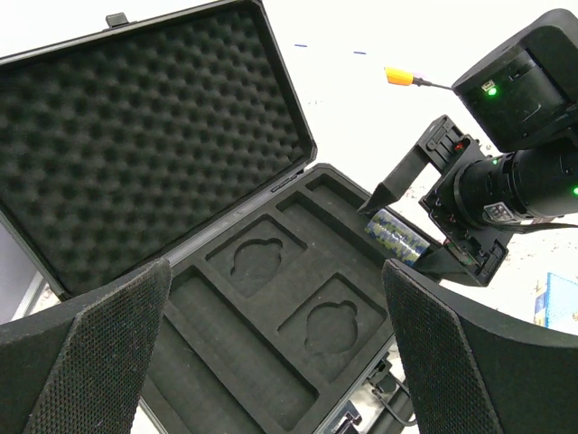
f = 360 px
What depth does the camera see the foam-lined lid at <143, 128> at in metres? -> 0.351 m.
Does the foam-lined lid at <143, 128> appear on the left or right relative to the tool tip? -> Left.
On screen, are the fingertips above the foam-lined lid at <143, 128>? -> No.
